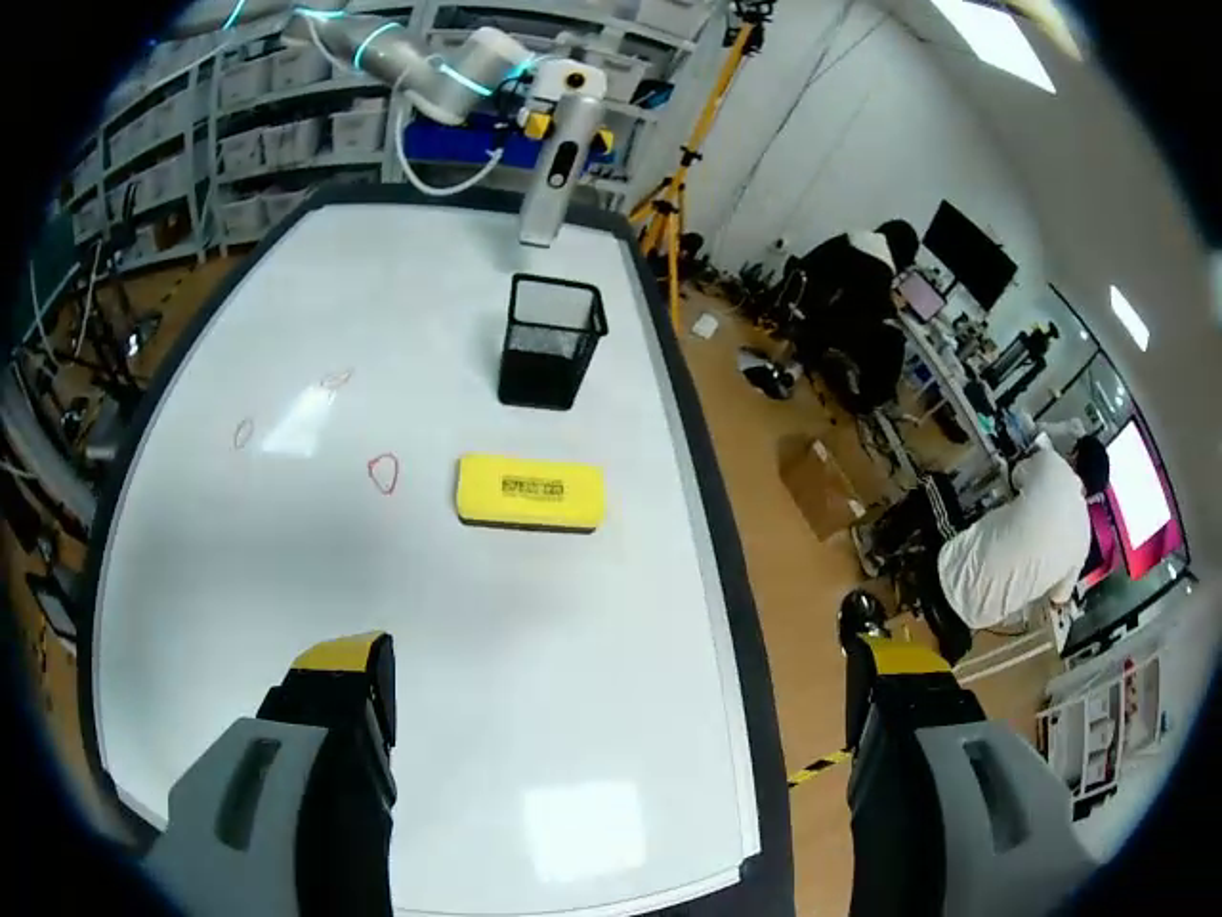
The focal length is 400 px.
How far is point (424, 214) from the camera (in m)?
0.510
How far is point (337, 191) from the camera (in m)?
0.495
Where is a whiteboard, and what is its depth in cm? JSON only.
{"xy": [569, 765], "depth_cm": 21.1}
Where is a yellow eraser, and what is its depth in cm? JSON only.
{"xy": [506, 491], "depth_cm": 28.1}
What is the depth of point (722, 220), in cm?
227.9
